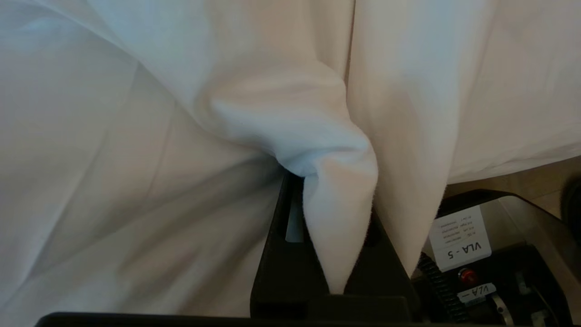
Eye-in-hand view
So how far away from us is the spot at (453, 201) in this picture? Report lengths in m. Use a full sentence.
Looking through the camera, the spot at (453, 201) is about 0.553 metres away.
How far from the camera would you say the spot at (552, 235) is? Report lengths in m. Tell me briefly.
The spot at (552, 235) sits 0.532 metres from the camera.
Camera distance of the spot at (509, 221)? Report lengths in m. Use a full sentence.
Relative to the camera, the spot at (509, 221) sits at a depth of 0.535 metres.
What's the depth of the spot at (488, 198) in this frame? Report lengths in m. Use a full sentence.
Measured from the camera, the spot at (488, 198) is 0.542 metres away.
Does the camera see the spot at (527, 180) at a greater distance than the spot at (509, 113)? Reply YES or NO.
YES
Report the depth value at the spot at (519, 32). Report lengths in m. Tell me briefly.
The camera depth at the spot at (519, 32) is 0.152 metres.
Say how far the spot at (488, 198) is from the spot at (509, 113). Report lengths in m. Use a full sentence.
The distance separating the spot at (488, 198) and the spot at (509, 113) is roughly 0.454 metres.
